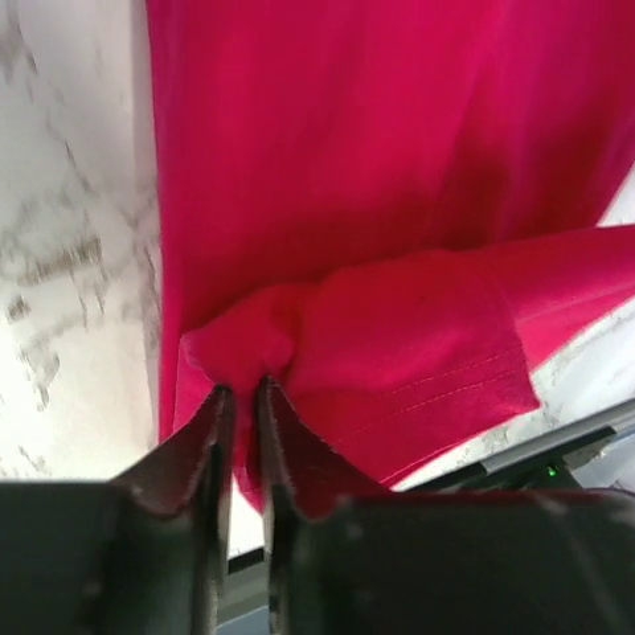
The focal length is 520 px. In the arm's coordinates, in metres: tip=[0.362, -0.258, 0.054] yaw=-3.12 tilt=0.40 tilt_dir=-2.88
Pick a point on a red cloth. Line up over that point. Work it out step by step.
Red cloth: at (341, 139)
Going straight down, the gripper lands at: (208, 311)
Offset right in the image ~ 0.046 m
Offset up in the image ~ 0.050 m
Image right, in the arm's axes = (cos(yaw), sin(yaw)) = (cos(-3.12), sin(-3.12)) = (-1.000, -0.022)
Image up, in the arm's axes = (-sin(yaw), cos(yaw)) = (0.022, -1.000)
Move = offset right * image right + offset up * image up = 0.046 * (-1.000, -0.022) + 0.050 * (0.022, -1.000) = (-0.045, -0.051) m
New position = tip + move = (0.362, -0.258) + (-0.045, -0.051) = (0.317, -0.309) m
Distance to move = sqrt((-0.045)**2 + (-0.051)**2) = 0.068 m
Lined up to begin with (within 0.02 m)? 0.068 >= 0.02, so no
